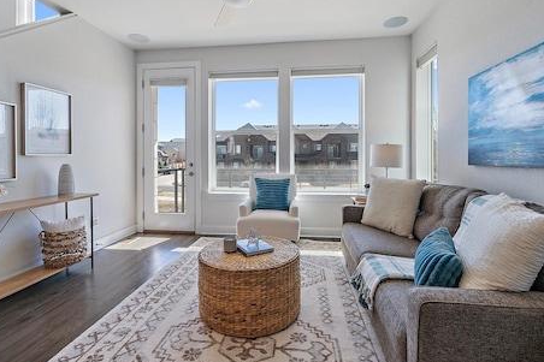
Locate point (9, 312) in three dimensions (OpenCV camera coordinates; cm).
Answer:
(-196, 96, 235)

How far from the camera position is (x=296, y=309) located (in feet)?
6.99

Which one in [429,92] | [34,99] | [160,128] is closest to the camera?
[34,99]

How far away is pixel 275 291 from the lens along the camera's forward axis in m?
1.95

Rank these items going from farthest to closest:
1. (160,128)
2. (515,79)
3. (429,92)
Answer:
(160,128) → (429,92) → (515,79)

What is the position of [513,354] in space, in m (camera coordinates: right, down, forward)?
(0.87, 0.62, 1.13)

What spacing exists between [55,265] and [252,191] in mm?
2169

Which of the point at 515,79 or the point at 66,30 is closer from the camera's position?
the point at 515,79

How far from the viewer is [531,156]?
5.75ft

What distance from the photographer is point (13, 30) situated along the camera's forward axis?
2.55m

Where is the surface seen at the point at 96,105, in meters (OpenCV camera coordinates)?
(-2.17, -0.96, 3.66)

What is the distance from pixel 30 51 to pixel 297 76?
9.74 ft

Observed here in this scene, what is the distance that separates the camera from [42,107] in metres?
2.93

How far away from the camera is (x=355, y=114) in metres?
4.14

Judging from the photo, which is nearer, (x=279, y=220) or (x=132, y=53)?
(x=279, y=220)

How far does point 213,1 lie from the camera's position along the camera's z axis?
113 inches

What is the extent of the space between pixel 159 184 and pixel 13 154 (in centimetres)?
195

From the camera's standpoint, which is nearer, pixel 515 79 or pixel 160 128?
pixel 515 79

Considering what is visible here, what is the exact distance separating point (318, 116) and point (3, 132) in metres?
3.42

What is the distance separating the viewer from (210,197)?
14.3 feet

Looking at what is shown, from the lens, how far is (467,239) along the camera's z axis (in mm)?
1584

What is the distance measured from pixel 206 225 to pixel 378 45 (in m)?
3.47

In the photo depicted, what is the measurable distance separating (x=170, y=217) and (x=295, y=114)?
2375mm
